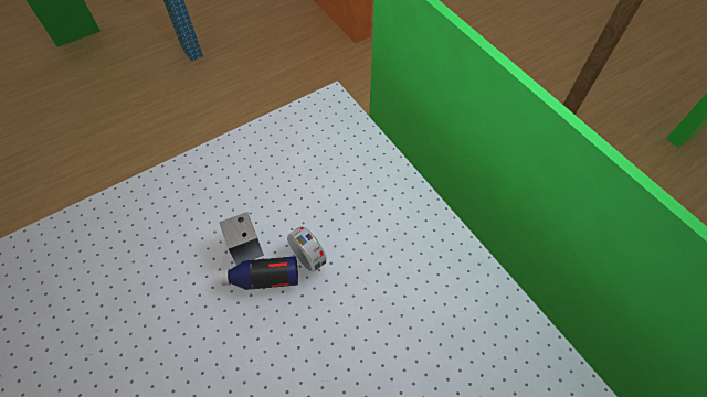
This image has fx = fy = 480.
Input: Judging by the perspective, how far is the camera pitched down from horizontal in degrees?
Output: 58
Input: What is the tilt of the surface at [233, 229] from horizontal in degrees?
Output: 0
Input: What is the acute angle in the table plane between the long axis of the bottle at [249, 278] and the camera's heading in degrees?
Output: 84
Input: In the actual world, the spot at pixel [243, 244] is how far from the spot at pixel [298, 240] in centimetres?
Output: 10
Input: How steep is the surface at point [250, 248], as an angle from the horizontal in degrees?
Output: 90
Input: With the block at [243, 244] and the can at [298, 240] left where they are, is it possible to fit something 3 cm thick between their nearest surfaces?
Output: Yes.
